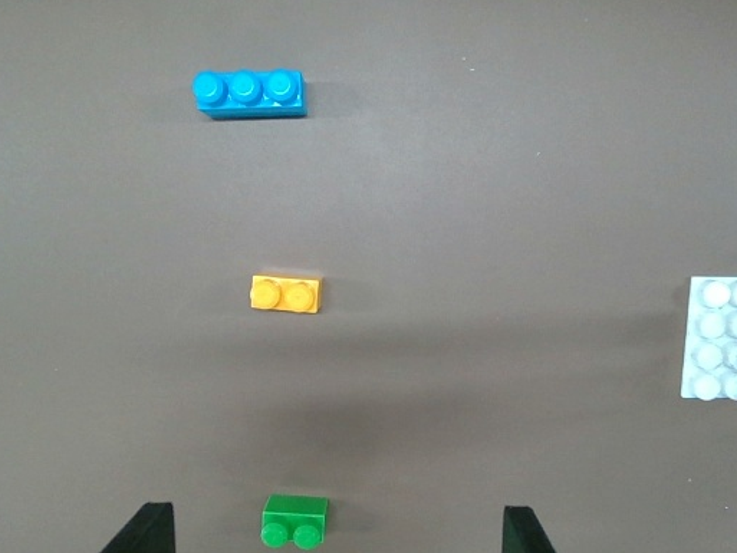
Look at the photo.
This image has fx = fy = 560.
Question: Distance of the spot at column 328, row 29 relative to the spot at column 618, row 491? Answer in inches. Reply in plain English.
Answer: As the crow flies, the spot at column 618, row 491 to the spot at column 328, row 29 is 22.0 in.

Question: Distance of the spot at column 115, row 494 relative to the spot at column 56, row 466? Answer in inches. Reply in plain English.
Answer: As the crow flies, the spot at column 56, row 466 to the spot at column 115, row 494 is 2.7 in.

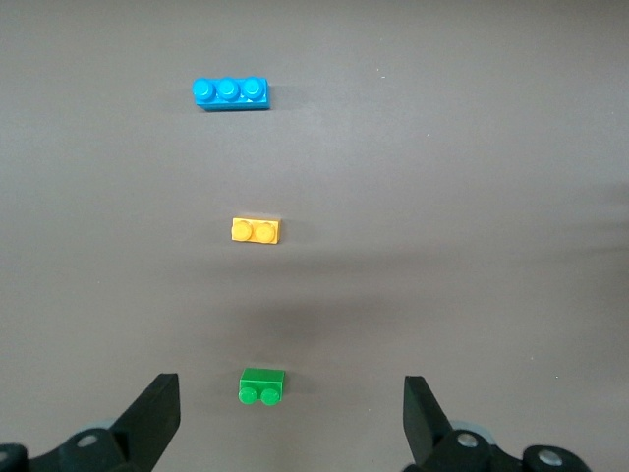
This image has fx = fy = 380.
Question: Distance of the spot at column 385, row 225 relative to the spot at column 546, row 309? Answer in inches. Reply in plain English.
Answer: As the crow flies, the spot at column 546, row 309 to the spot at column 385, row 225 is 11.2 in.

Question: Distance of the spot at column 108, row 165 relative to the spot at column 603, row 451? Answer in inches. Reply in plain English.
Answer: As the crow flies, the spot at column 603, row 451 to the spot at column 108, row 165 is 35.3 in.

